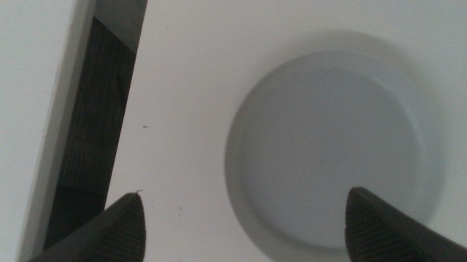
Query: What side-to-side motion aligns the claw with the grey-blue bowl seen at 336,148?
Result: Roughly 3.4 in to the right for the grey-blue bowl seen at 336,148.
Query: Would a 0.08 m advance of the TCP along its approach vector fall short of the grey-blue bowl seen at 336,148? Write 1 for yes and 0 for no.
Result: 1
